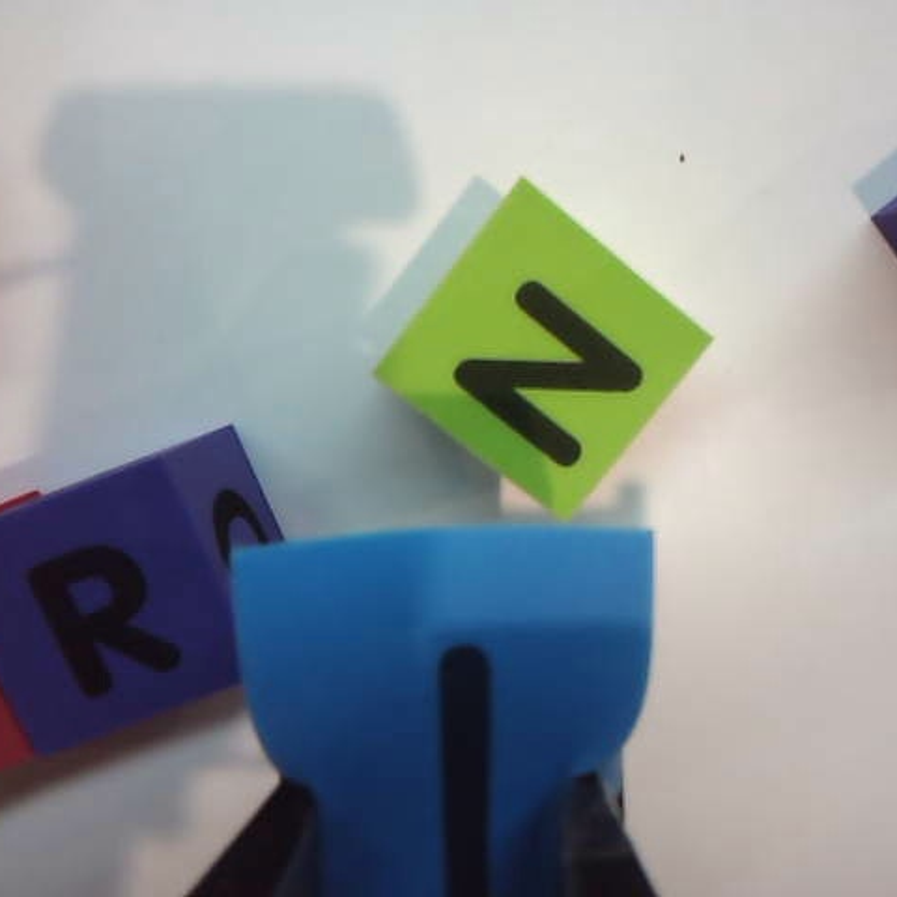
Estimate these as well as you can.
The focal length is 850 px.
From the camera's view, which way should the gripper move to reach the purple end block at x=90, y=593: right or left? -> left
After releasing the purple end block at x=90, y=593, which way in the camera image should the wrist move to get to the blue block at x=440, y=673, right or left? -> right
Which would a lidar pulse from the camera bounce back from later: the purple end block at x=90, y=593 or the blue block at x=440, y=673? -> the purple end block
